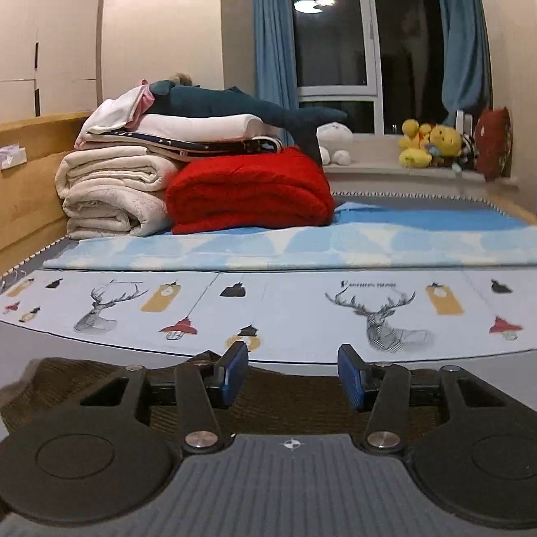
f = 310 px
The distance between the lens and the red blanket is 97.0 cm.
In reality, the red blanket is 25.1 cm wide.
